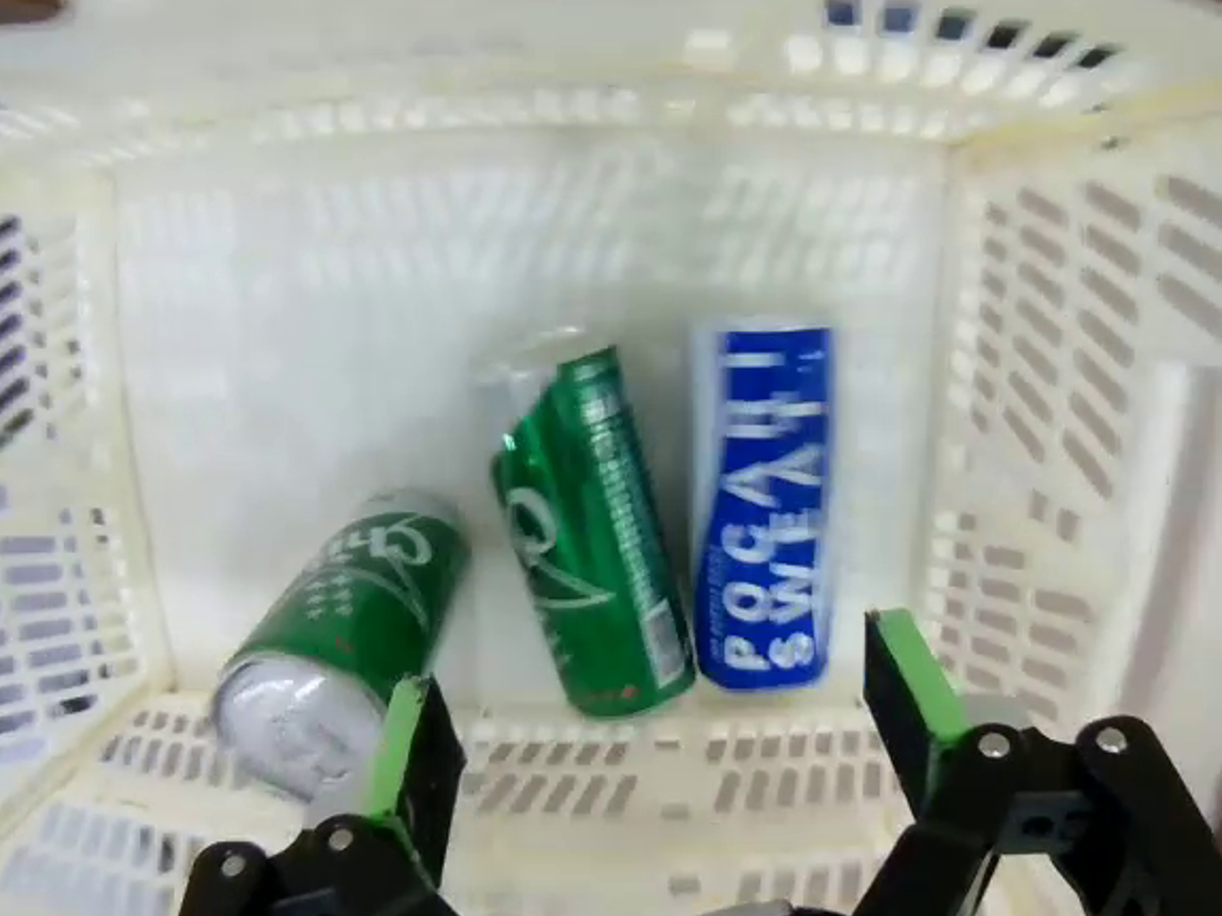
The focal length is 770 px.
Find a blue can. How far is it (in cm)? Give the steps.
Position in the image: (766, 506)
Opposite edges: (695, 505), (827, 507)
Size in the image = √((827 − 695)² + (507 − 505)²) = 132 px
True size ≈ 4.0 cm
Depth = focal length × true size ÷ size in the image = 770 × 4.0 ÷ 132 = 23.3 cm
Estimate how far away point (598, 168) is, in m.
0.25
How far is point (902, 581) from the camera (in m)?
0.29
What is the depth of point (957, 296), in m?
0.26
